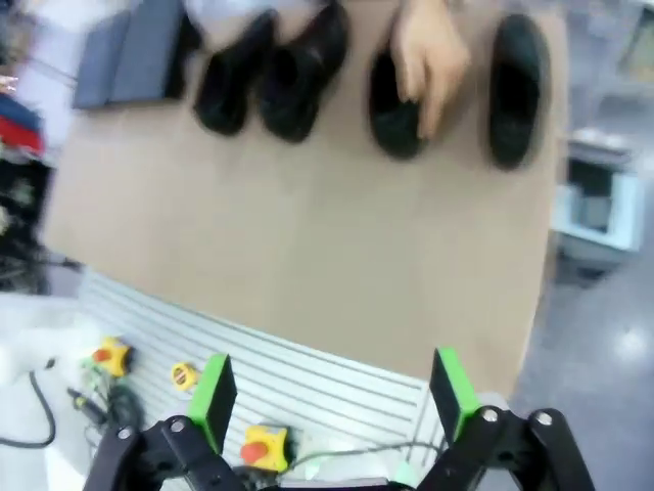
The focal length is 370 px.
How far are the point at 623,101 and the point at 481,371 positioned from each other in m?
1.48

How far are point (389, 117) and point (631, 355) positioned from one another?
51.89 inches

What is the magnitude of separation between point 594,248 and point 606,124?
76.6 cm

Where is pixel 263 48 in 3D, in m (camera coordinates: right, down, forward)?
(-0.114, -0.362, 0.587)

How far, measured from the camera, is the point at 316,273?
20.81 inches

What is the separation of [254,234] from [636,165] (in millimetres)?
1464

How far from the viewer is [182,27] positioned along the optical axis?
2.004 ft

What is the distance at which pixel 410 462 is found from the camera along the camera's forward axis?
22.13 inches

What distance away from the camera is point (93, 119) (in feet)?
2.72

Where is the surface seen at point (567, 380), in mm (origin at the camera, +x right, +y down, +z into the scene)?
(871, 464, 1090)

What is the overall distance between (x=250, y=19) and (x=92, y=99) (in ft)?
1.51

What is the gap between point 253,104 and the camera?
0.61 meters

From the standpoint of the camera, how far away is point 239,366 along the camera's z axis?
0.72 meters

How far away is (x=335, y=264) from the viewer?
0.52 metres

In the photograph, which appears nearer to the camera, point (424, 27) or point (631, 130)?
point (424, 27)

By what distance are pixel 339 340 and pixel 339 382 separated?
0.562 feet

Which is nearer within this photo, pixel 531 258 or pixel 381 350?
pixel 531 258

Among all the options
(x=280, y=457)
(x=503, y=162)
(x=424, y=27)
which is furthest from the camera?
(x=280, y=457)

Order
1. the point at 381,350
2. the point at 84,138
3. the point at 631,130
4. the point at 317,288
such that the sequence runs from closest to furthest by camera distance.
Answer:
the point at 381,350
the point at 317,288
the point at 84,138
the point at 631,130

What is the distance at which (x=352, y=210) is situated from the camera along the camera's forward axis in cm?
51.9

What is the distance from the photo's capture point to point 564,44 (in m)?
0.42

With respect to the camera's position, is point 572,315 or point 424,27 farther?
point 572,315

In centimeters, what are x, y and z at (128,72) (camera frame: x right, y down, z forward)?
(-43.7, -39.5, 66.7)
